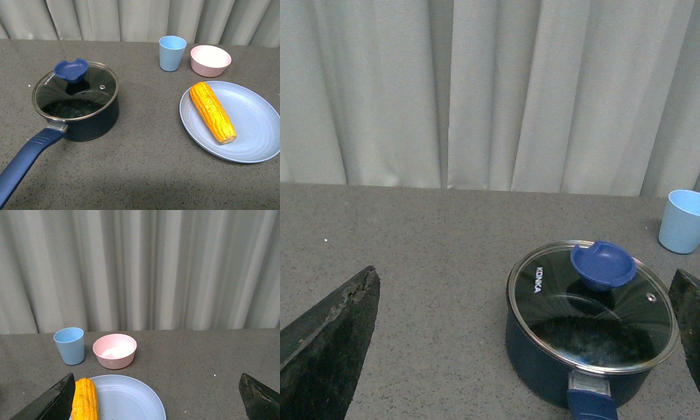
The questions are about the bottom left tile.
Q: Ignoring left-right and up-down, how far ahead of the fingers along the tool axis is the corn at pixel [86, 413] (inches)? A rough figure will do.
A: Estimated 6 inches.
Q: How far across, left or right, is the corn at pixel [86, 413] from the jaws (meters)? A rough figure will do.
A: About 0.10 meters to the left, I think.
